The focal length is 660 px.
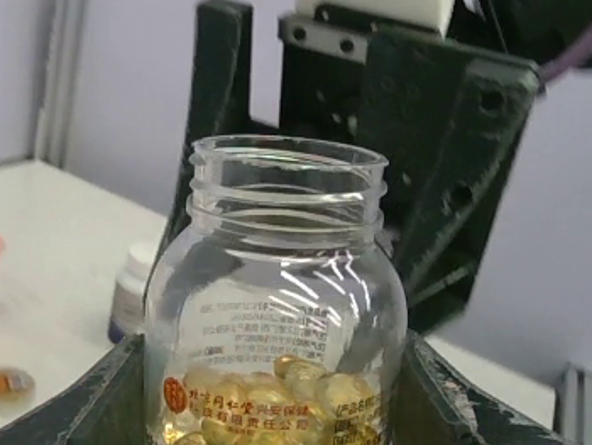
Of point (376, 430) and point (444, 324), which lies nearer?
point (376, 430)

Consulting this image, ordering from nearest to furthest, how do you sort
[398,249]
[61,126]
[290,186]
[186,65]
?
1. [290,186]
2. [398,249]
3. [186,65]
4. [61,126]

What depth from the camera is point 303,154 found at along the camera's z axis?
10.8cm

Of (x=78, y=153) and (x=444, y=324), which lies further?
(x=78, y=153)

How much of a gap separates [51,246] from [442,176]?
1.794 feet

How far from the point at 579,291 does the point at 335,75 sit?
1.855 feet

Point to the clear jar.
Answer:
(273, 415)

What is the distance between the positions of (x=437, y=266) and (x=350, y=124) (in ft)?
0.220

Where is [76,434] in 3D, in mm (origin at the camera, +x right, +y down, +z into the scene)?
(-30, 29, 87)

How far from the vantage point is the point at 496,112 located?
0.702ft

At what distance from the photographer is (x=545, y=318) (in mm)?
746

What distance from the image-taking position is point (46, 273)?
24.58 inches

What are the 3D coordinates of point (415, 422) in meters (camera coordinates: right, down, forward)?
(0.020, 0.034, 0.111)

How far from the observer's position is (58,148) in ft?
3.034

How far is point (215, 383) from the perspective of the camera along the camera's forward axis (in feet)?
0.360

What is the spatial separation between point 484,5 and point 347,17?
76 mm

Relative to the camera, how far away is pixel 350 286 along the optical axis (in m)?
0.111

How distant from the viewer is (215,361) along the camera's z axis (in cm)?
11.0
